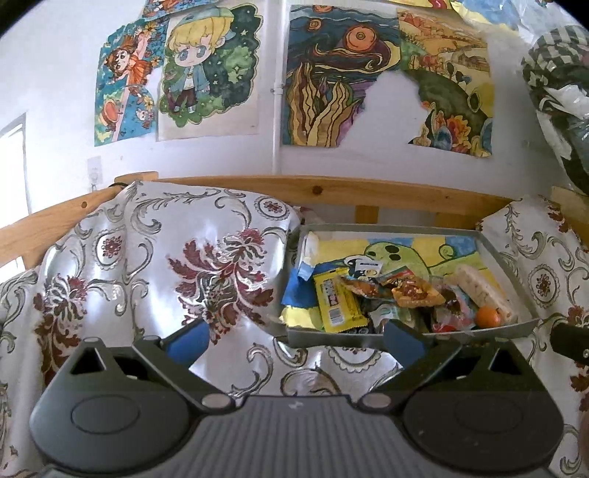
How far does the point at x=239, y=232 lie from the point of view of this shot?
approx. 40.8 cm

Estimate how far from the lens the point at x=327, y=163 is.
approx. 58.0 cm

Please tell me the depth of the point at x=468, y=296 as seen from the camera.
approx. 33.7 cm

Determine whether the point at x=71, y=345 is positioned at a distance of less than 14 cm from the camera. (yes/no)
no

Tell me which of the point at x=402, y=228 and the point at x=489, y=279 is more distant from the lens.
the point at x=402, y=228

